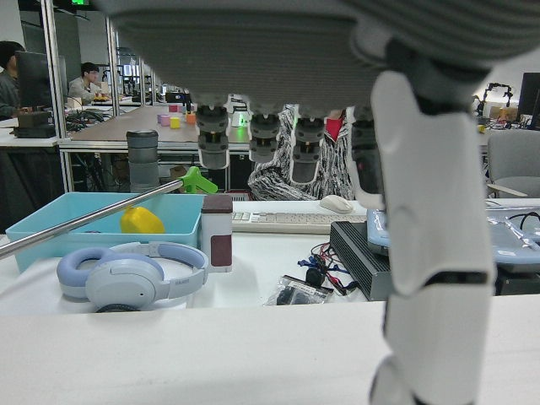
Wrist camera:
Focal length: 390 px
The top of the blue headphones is 2.5 inches above the table.
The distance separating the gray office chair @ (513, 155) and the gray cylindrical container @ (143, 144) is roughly 80.7 inches.
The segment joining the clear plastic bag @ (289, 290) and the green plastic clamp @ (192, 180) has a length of 17.9 inches.
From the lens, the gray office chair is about 84.9 inches away.
